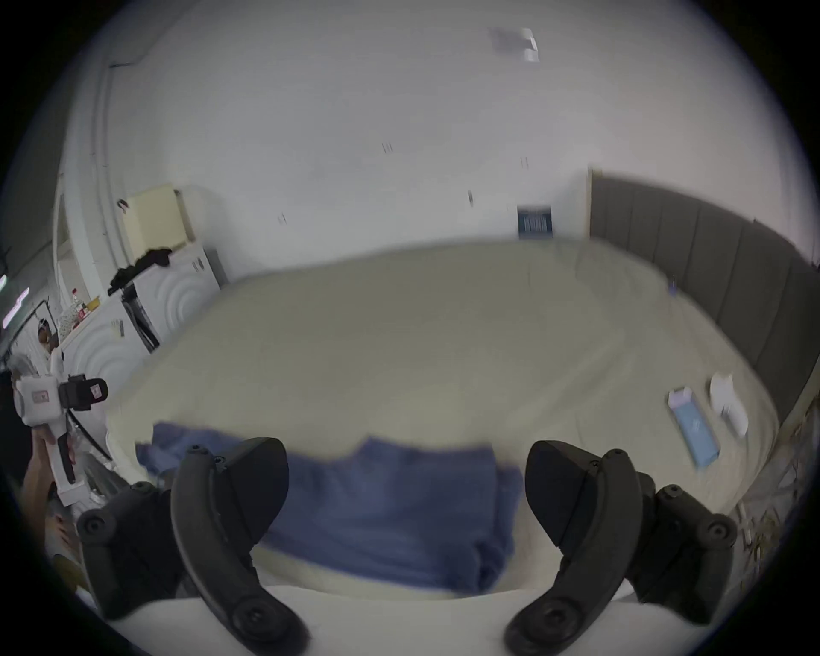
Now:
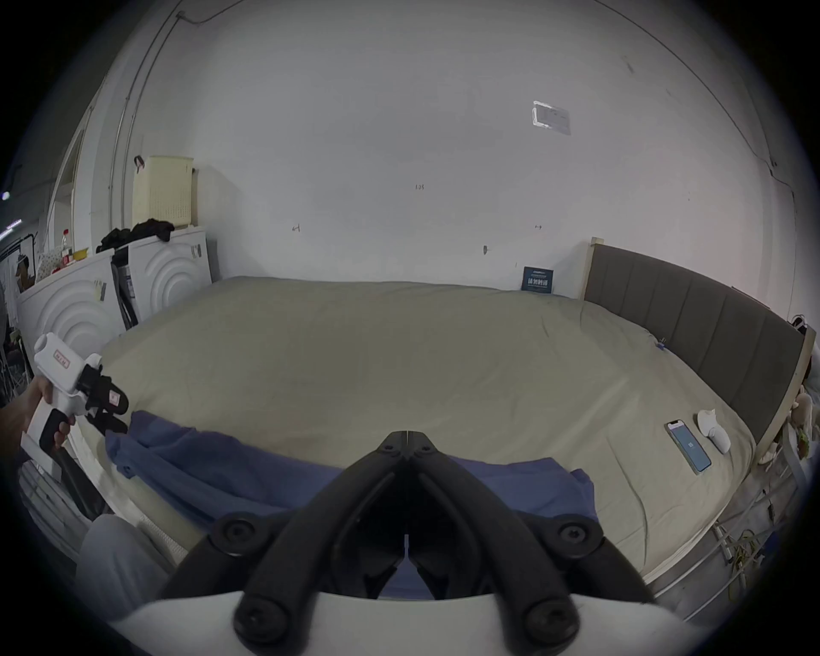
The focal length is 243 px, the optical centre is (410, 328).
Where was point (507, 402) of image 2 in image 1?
[460, 373]
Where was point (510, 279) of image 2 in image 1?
[504, 223]
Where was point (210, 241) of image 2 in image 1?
[209, 252]
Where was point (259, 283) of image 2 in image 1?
[259, 279]
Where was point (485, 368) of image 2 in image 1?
[447, 335]
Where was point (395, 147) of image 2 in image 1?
[353, 116]
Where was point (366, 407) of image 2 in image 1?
[324, 390]
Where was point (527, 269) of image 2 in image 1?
[521, 209]
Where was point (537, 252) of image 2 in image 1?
[529, 189]
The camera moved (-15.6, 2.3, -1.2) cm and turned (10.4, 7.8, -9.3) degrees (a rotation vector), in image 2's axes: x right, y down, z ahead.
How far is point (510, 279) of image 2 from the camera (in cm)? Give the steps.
Same point in image 1: (504, 223)
Lens distortion: too large to triangulate
Estimated depth ≈ 117.5 cm
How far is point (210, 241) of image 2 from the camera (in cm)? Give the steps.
Same point in image 1: (209, 252)
Lens distortion: too large to triangulate
Estimated depth ≈ 116.1 cm
